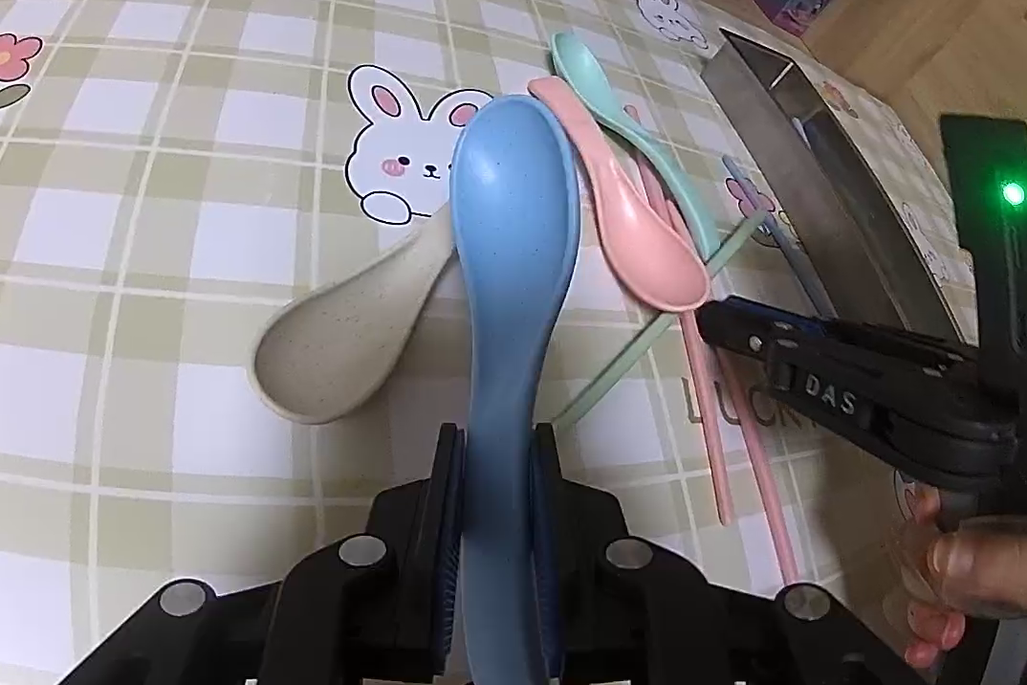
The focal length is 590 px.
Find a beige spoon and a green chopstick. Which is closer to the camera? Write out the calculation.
Beige spoon: at (330, 348), depth ≈ 16.3 cm
Green chopstick: at (738, 236), depth ≈ 29.4 cm
Comparison: 16.3 < 29.4
Closer to the camera: beige spoon
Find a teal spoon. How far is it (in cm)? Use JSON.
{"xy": [574, 59], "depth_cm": 30.1}
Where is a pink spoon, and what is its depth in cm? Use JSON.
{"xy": [659, 267], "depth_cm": 24.2}
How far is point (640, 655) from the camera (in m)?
0.063
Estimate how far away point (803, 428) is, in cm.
24.6
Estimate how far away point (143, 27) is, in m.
0.219
